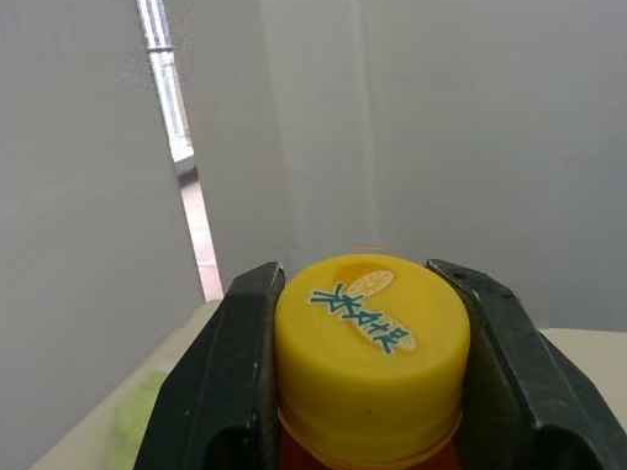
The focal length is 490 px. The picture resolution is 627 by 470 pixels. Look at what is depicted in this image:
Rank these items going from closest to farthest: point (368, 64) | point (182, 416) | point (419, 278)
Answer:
point (182, 416)
point (419, 278)
point (368, 64)

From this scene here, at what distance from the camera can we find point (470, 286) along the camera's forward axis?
7.9 centimetres

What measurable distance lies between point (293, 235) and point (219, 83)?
292mm

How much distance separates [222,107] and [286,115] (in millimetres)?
116

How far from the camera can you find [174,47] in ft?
2.662

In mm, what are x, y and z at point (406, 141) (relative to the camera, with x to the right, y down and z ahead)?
(151, -151, 778)

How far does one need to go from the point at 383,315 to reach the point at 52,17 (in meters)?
0.695

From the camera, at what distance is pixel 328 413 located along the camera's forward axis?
0.228 ft

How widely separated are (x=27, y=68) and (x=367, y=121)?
0.478m

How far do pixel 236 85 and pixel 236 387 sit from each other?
80.0cm

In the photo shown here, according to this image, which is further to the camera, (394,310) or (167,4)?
(167,4)

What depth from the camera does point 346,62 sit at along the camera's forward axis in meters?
0.756

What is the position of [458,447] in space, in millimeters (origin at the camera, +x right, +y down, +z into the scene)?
(24, 35, 79)

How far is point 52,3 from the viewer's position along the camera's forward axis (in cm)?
60.5

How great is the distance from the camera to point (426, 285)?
80 millimetres

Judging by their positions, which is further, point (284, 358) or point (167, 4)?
point (167, 4)

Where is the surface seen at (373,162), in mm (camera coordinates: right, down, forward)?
(100, -120, 798)

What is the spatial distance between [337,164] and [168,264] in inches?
13.35

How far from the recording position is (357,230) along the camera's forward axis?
84.4cm

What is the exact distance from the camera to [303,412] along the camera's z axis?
7.3cm

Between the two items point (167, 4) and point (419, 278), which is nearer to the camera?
point (419, 278)

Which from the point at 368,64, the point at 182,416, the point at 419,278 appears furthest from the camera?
the point at 368,64

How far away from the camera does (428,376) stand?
6.6cm
